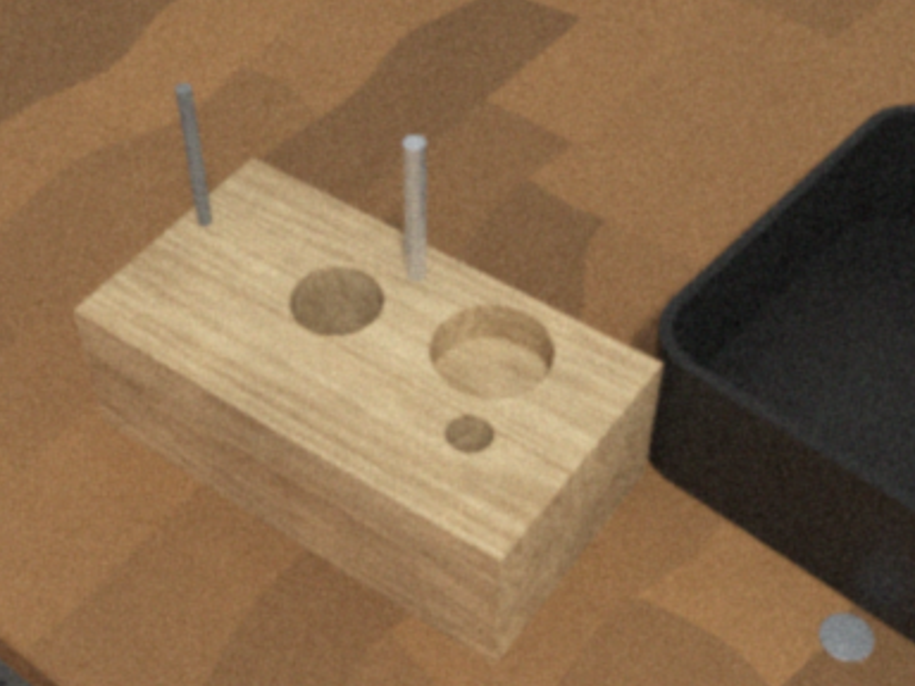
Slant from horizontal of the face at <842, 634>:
0°
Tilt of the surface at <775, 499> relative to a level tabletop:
90°
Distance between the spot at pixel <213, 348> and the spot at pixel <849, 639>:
26.5 cm
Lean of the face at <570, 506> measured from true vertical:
0°
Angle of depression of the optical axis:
48°
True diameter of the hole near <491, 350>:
4.8 cm
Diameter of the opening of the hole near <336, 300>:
3.8 cm
